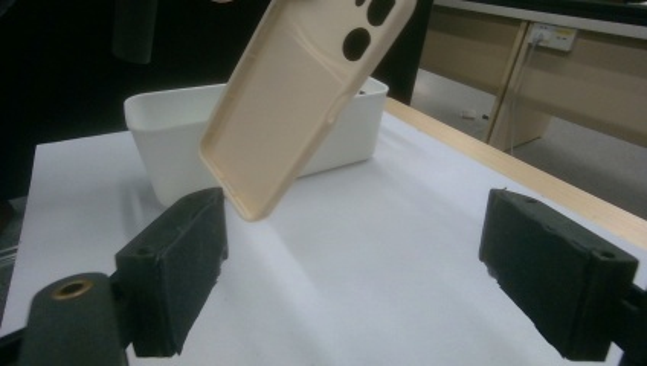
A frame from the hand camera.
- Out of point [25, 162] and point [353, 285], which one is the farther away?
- point [25, 162]
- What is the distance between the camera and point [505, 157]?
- approx. 490 mm
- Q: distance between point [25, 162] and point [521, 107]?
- approx. 1969 mm
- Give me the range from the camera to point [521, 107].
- approx. 1643 mm
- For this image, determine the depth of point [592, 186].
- approx. 1584 mm
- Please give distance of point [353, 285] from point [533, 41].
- approx. 1585 mm
